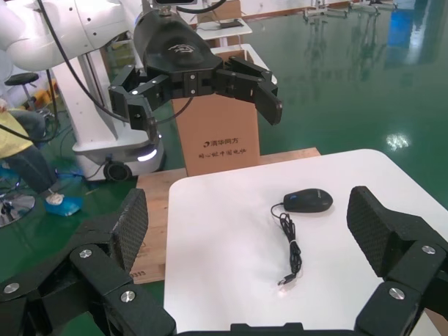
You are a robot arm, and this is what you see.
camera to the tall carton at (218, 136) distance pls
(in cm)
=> Roughly 155.2 cm
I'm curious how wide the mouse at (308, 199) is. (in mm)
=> Roughly 55 mm
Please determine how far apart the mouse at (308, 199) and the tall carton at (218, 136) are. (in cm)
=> Roughly 93.0 cm
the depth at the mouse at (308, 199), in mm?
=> Roughly 684 mm
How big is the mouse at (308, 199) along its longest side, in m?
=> Roughly 0.104 m
